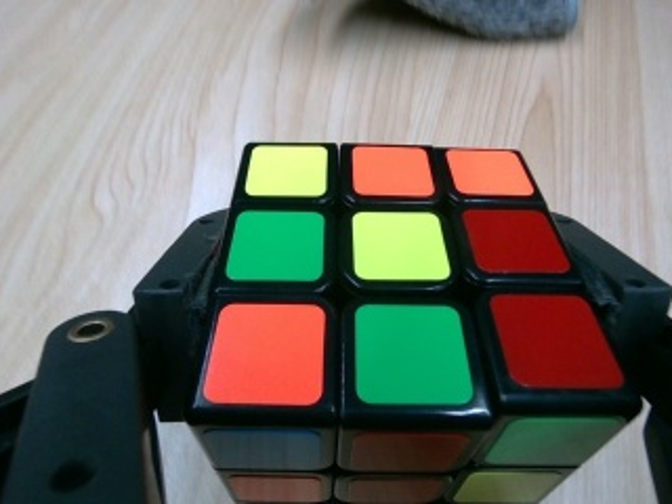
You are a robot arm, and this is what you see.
What distance separates pixel 626,269 from the camera, in cm? No need to be exact. I'd say 8cm.
Measure how far pixel 206,330 and pixel 19,368 are from each other. [cm] No need to be exact. That's roughly 11cm.
In the actual world, pixel 620,414 is how far from pixel 194,318, in cm? No need to be exact. ~7cm
Where along the depth axis is pixel 194,318, counting from the camera, in cm? No need to be exact. About 8cm.
